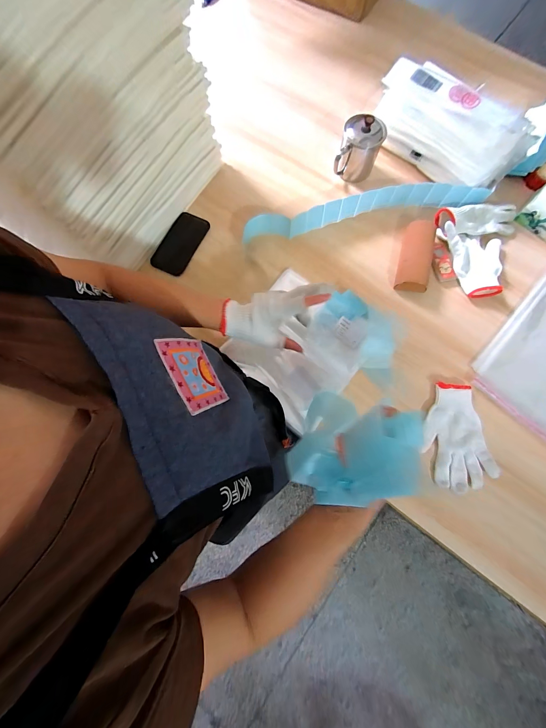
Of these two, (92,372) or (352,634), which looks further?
(352,634)

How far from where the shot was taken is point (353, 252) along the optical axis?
61.8cm

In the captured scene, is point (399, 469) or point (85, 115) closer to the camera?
point (399, 469)

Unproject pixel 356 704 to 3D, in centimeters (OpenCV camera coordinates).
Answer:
(28.9, 118.2, 94.4)

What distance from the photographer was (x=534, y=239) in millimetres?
629

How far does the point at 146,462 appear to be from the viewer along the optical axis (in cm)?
20.8

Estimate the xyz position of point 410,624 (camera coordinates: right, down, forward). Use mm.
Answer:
(537, 1019, 1062)

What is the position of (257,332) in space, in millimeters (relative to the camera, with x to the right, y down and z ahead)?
(-23, -49, 419)

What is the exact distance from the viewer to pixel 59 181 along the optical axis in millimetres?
366

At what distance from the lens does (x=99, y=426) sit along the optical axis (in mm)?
185

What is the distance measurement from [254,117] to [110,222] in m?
0.509

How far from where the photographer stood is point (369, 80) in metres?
0.724

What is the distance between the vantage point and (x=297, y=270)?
610 millimetres

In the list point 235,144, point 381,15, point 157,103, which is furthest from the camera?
point 381,15

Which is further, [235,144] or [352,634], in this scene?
[352,634]

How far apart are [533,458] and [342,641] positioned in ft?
3.657

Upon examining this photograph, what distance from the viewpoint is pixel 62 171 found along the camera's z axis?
0.365 metres

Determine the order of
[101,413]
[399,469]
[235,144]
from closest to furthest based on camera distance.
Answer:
[101,413] < [399,469] < [235,144]

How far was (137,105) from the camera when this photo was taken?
40.9 centimetres

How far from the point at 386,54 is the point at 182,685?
1.272 metres

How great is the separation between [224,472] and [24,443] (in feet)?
0.491

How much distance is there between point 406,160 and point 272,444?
72.9cm

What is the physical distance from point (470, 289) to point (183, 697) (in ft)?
2.459
